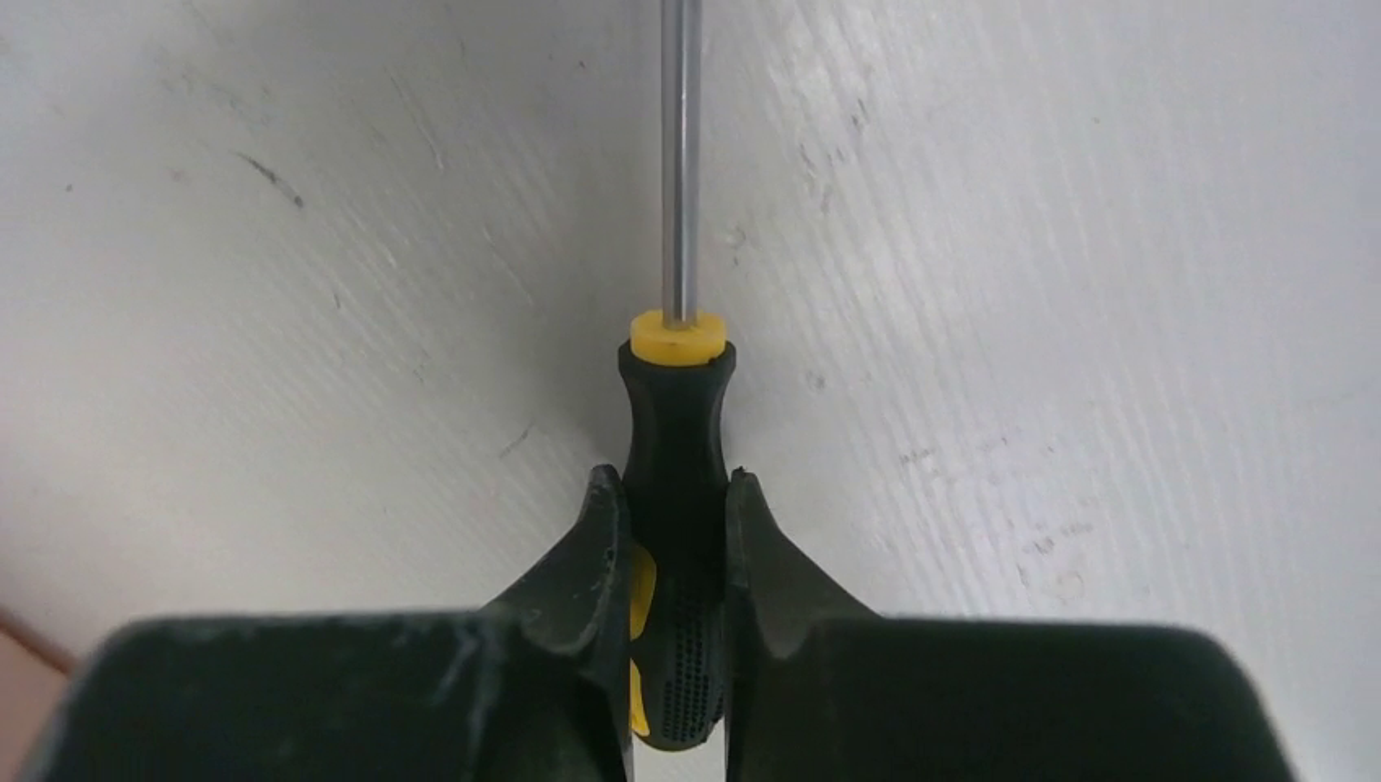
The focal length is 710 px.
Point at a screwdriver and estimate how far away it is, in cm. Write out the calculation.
Location: (678, 351)
Endpoints: (621, 375), (730, 375)
Apparent size = 730 − 621 = 109 px
True size ≈ 2.0 cm
Depth = focal length × true size / apparent size = 710 × 2.0 / 109 = 13.0 cm
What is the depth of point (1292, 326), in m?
0.146
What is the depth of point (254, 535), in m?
0.168
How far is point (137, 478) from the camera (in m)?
0.158
